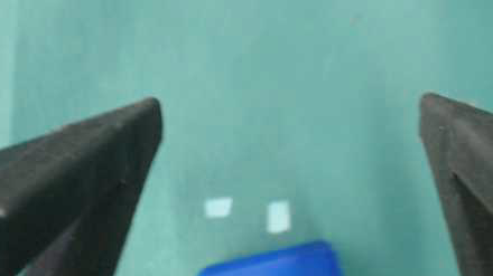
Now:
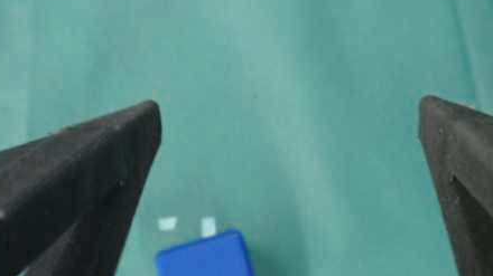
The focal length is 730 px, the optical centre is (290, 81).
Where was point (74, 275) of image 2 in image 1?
on the gripper
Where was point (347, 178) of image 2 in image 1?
out of view
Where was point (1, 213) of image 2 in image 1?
on the gripper
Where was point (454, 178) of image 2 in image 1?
on the gripper
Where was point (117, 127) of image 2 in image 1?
on the gripper
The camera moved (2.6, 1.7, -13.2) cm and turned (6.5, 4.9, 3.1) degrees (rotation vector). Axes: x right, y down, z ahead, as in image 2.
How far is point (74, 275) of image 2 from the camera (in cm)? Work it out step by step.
In image 1: it moves with the camera, so can't triangulate
Depth ≈ 12.0 cm
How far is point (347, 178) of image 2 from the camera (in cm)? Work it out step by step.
In image 1: out of view, so can't triangulate
Depth ≈ 38.0 cm
